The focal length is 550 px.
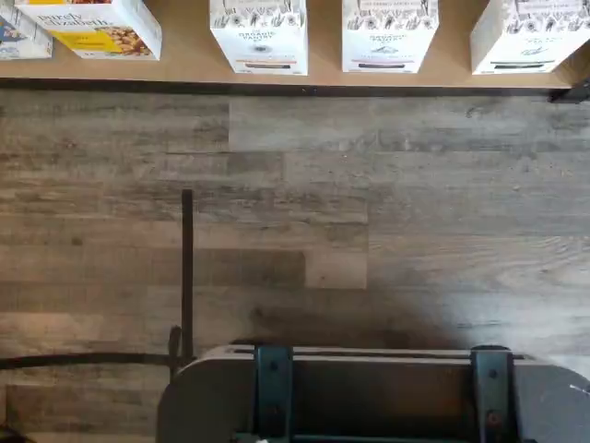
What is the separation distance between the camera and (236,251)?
0.970 meters

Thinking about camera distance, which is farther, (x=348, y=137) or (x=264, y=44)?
(x=348, y=137)

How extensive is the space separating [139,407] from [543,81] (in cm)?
85.9

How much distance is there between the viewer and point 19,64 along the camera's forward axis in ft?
3.058

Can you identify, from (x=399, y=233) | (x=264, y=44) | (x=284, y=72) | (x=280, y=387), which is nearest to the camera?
(x=280, y=387)

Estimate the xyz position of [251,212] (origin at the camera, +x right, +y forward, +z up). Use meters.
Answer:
(-0.091, 0.972, 0.033)

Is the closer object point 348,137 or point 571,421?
point 571,421

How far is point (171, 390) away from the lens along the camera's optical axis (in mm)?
638

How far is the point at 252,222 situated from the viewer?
3.185ft

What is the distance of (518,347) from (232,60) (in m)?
0.657

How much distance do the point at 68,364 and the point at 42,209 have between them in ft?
0.910

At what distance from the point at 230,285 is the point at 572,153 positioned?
2.045 feet

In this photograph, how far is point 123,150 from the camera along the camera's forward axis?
3.252 ft

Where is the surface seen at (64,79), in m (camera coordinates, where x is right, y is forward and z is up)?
(-0.401, 0.940, 0.254)

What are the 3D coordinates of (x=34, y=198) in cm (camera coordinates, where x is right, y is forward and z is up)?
(-47.8, 99.8, 5.8)

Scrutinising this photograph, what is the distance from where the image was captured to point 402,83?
89.7cm

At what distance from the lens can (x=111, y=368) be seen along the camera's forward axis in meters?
0.976

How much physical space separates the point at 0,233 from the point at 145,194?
27.0 cm

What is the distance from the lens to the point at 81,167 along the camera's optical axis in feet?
3.263

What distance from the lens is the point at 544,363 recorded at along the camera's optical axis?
24.61 inches

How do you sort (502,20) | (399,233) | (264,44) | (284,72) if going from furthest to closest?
(399,233), (284,72), (264,44), (502,20)

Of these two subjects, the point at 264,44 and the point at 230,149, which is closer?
the point at 264,44

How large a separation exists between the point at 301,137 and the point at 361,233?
0.198m
